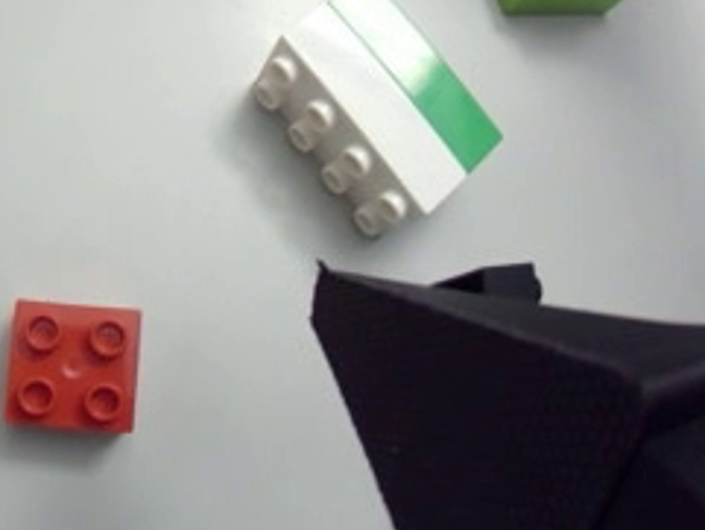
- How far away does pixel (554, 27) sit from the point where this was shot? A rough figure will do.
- around 26 centimeters
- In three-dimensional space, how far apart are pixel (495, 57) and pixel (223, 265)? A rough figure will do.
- around 13 centimeters
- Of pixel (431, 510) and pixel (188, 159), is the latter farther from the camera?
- yes
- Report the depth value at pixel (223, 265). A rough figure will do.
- around 19 centimeters
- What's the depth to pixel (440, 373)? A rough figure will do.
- around 9 centimeters
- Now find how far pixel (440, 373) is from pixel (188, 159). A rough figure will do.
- around 13 centimeters
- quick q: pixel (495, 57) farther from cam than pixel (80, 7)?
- yes
